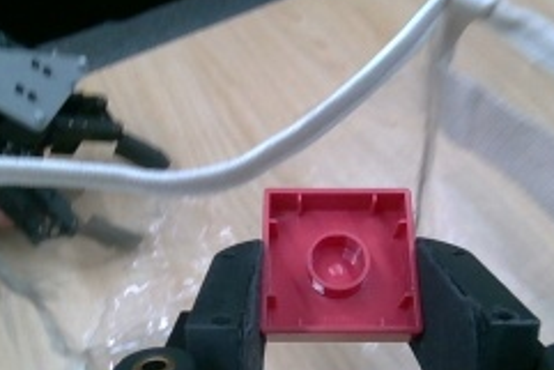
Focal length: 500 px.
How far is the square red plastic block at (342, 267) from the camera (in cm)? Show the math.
Real size ≈ 3.2 cm
Edges: (342, 191), (342, 341)
Size in pixels = 341 - 191 = 150 px
Distance = focal length * real size / size in pixels = 500 * 3.2 / 150 = 10.7 cm
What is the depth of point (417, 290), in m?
0.097
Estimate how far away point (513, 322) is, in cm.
7.1
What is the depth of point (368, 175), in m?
0.387
